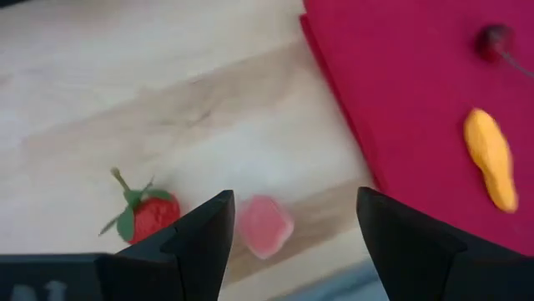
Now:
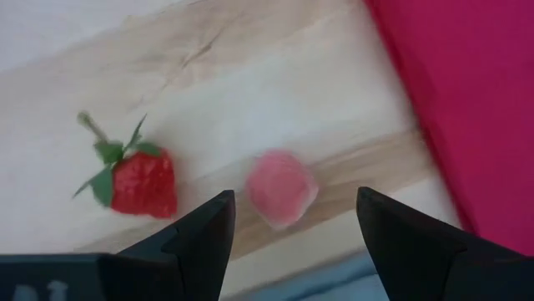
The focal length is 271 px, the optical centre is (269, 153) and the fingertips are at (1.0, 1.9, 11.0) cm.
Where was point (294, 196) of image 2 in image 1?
[274, 232]
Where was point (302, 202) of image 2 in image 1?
[281, 237]
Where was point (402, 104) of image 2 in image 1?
[356, 156]
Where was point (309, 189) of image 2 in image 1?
[286, 226]
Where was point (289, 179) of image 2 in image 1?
[271, 218]
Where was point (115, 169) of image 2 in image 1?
[135, 211]
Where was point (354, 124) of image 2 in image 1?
[320, 172]
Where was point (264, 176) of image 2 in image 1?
[250, 216]
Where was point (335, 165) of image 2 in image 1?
[307, 206]
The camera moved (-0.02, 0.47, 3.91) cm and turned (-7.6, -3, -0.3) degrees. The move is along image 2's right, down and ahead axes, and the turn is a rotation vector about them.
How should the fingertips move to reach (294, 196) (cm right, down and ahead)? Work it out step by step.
Match in image 1: (274, 232)
Lens distortion: small
Corrected for the turn = (274, 232) rotated by (7.6, 3, 0.3) degrees = (288, 194)
Parallax in x = 288 - 294 = -6 px, too small to triangulate
Depth: about 12.6 cm
Right of the camera = (x - centre x) * depth / focal length = (294 - 269) * 12.6 / 271 = 1.2 cm
Down from the camera = (y - centre y) * depth / focal length = (196 - 153) * 12.6 / 271 = 2.0 cm
From the fingertips = (right, down, depth) - fingertips = (1.2, 2.0, 12.6) - (1.0, 1.9, 11.0) = (0.2, 0.1, 1.6) cm
Between the fingers? no
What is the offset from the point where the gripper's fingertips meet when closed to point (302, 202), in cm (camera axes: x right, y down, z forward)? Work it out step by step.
Match in image 1: (281, 237)
Lens distortion: small
Corrected for the turn = (281, 237) rotated by (7.6, 3, 0.3) degrees = (294, 199)
Parallax in x = 294 - 302 = -8 px, too small to triangulate
Depth: about 12.7 cm
Right of the camera = (x - centre x) * depth / focal length = (302 - 269) * 12.7 / 271 = 1.5 cm
Down from the camera = (y - centre y) * depth / focal length = (202 - 153) * 12.7 / 271 = 2.3 cm
From the fingertips = (right, down, depth) - fingertips = (1.5, 2.3, 12.7) - (1.0, 1.9, 11.0) = (0.5, 0.4, 1.7) cm
Between the fingers? no
